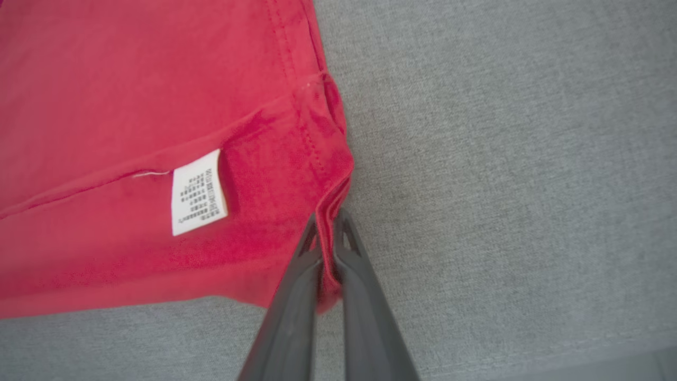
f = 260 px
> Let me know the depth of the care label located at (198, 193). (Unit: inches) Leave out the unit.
4.5
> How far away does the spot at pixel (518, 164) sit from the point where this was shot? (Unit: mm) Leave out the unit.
109
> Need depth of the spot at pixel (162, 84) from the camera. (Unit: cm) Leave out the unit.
13.7
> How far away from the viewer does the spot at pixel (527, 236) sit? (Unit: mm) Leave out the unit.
108
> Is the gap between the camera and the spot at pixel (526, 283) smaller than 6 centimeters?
No.
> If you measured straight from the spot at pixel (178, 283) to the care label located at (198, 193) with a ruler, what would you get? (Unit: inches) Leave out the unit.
2.1
